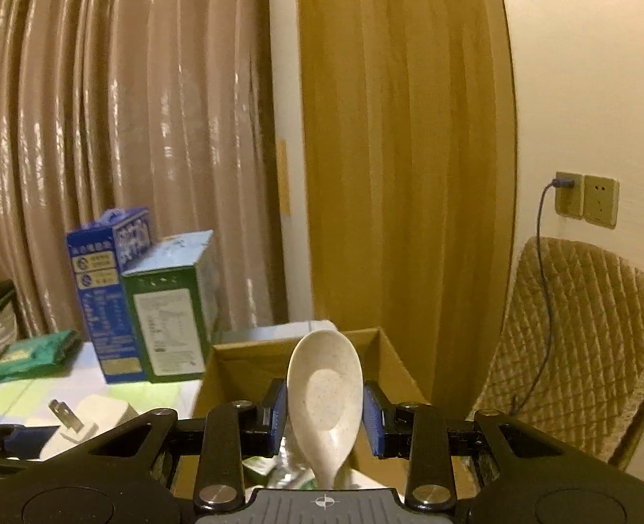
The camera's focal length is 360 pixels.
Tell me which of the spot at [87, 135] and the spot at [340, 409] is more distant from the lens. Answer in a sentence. The spot at [87, 135] lies farther out.
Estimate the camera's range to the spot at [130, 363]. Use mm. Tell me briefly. 555 millimeters.
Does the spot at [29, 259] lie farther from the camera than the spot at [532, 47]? yes
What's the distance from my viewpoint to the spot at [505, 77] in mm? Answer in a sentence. The spot at [505, 77] sits about 710 millimeters away.
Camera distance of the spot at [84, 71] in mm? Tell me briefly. 1180 millimeters.
